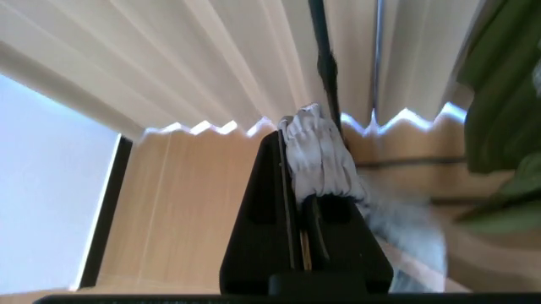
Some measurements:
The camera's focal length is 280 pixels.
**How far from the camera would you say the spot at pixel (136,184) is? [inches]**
Approx. 63 inches.

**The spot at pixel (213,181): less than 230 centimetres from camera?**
Yes.

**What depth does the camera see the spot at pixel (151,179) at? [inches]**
Approx. 62 inches.

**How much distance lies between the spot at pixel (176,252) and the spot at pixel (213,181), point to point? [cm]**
Approx. 40 centimetres.

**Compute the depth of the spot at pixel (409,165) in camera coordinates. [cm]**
Approx. 107 centimetres.

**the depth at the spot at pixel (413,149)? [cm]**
Approx. 108 centimetres.

